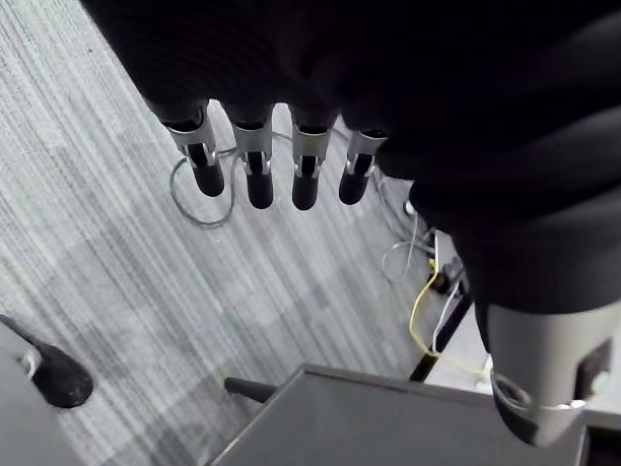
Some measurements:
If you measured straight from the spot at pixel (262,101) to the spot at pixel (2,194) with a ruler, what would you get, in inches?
24.5 inches
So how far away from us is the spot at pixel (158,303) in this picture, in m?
0.590 meters
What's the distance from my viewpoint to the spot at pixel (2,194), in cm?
48.4 centimeters
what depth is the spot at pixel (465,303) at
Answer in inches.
46.1 inches
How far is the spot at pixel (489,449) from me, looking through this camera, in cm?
21.2 centimeters
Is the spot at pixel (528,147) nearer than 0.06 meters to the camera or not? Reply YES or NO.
YES
